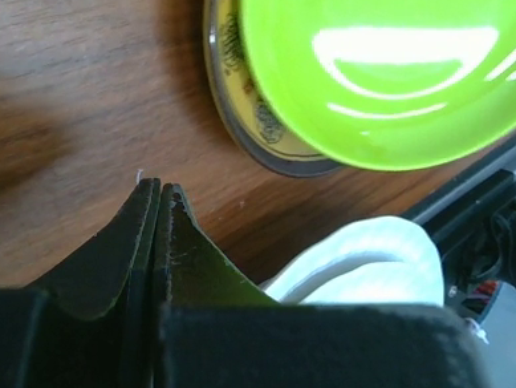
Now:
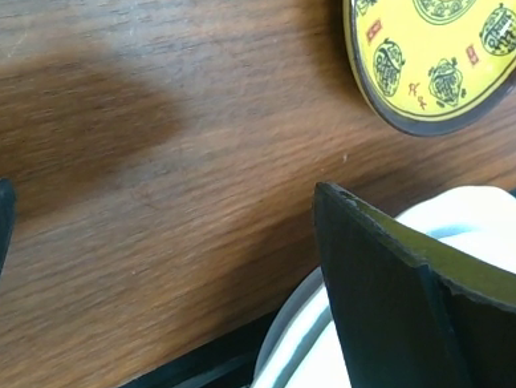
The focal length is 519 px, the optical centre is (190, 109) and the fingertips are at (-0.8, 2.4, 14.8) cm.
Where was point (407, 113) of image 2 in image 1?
[294, 157]
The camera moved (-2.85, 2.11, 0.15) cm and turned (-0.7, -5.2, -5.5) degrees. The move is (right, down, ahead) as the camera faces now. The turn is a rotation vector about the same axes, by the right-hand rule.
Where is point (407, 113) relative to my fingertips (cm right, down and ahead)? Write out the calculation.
In image 1: (294, 157)
Lens distortion: small
Corrected for the turn = (294, 157) rotated by (0.7, 5.2, 5.5) degrees = (339, 164)
Shift in x = 339 - 407 = -68 px
Pixels from centre = 339 - 190 = 149 px
Depth = (focal length * move right - pixels from centre * move ahead) / shift = (519 * (-2.85) - 149 * 0.15) / (-68) = (-1479.15 - 22.35) / (-68) = -1501.5 / (-68) = 22.1 cm
Right of the camera = (x - centre x) * depth / focal length = (407 - 190) * 22.1 / 519 = 9.2 cm
Down from the camera = (y - centre y) * depth / focal length = (113 - 109) * 22.1 / 519 = 0.2 cm
From the fingertips = (right, down, depth) - fingertips = (9.2, 0.2, 22.1) - (-0.8, 2.4, 14.8) = (10.0, -2.2, 7.3) cm
Would closing now pinch that exact spot? no
